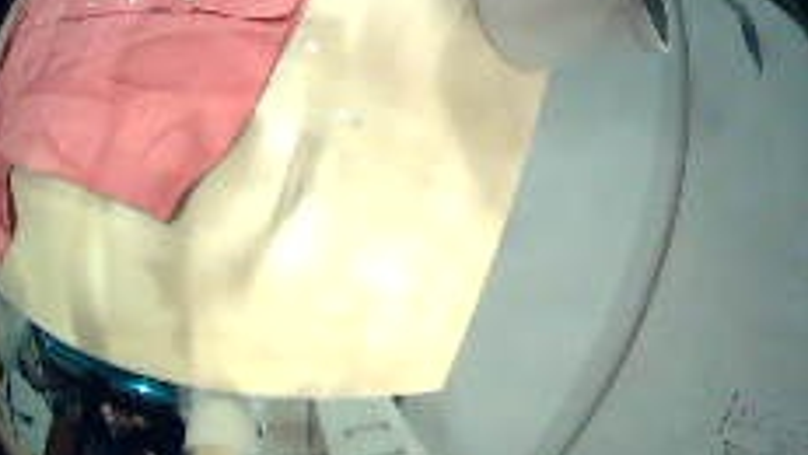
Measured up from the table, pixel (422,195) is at 0.0 centimetres.
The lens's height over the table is 28.1 centimetres.
